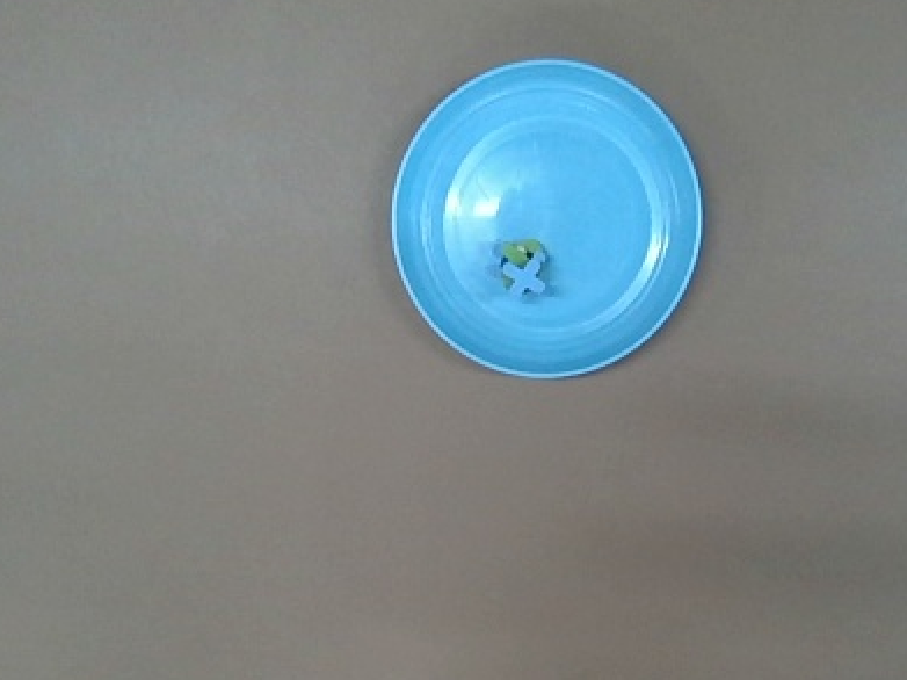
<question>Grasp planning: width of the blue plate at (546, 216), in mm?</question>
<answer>200</answer>
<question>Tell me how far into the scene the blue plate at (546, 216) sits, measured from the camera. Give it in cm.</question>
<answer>60.1</answer>
